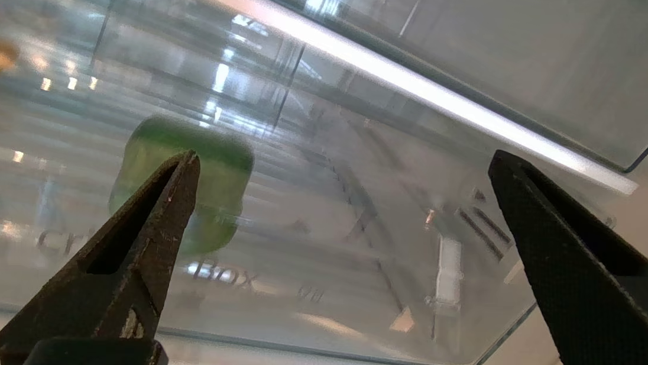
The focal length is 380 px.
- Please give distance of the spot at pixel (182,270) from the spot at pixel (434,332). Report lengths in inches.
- 7 in
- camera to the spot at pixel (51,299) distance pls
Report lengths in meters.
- 0.07 m
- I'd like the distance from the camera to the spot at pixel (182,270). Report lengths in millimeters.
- 214 mm
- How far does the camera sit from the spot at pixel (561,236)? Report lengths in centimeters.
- 9 cm
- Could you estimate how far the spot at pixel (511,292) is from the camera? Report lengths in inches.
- 10 in
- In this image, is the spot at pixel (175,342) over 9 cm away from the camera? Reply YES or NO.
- YES
